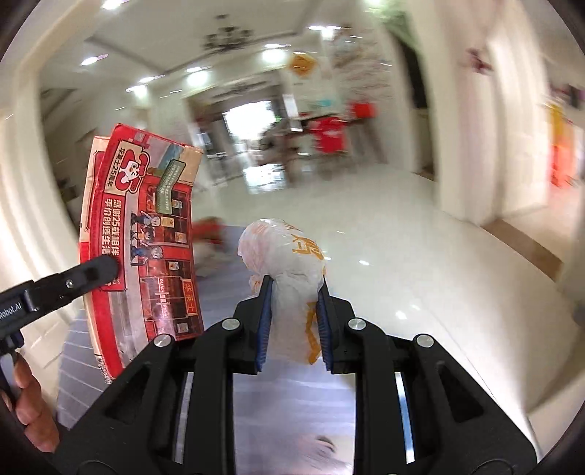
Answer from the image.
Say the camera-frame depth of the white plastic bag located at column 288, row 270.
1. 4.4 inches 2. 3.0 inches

1. 4.4 inches

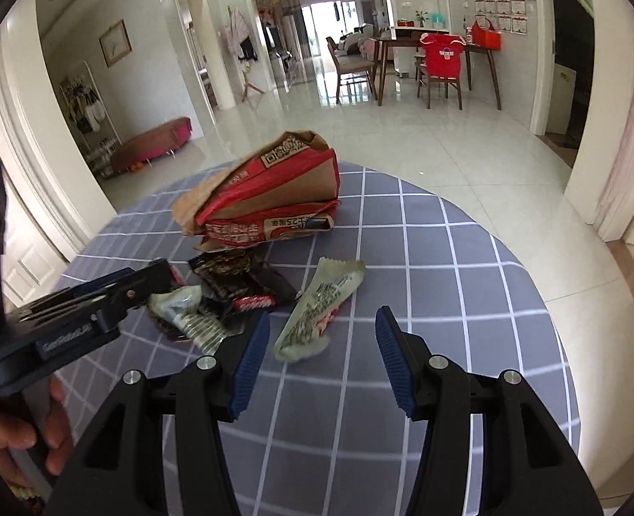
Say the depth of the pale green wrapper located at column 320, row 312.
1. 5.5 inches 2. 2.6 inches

1. 5.5 inches

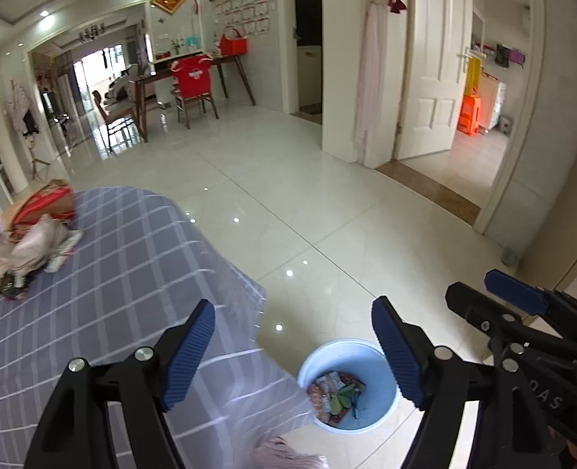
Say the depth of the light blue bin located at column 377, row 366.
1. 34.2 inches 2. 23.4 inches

2. 23.4 inches

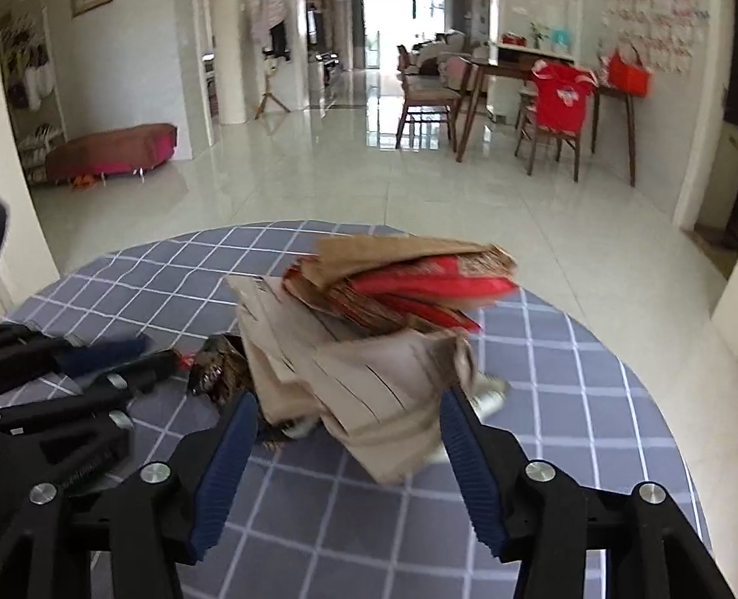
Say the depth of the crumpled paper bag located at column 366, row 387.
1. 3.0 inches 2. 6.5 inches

2. 6.5 inches

